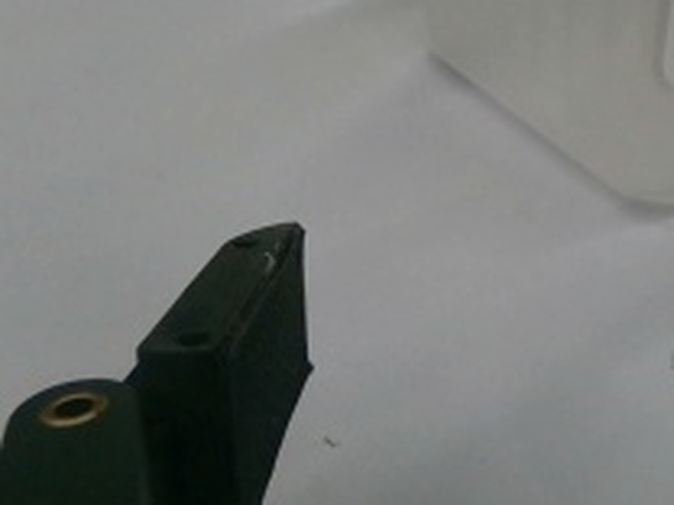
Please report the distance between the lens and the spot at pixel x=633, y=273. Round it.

20 cm

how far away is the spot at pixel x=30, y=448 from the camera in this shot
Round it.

7 cm

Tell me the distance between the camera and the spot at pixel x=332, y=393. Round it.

19 cm

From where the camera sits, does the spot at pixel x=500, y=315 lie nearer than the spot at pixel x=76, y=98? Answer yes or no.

yes

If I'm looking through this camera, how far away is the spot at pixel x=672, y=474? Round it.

16 cm

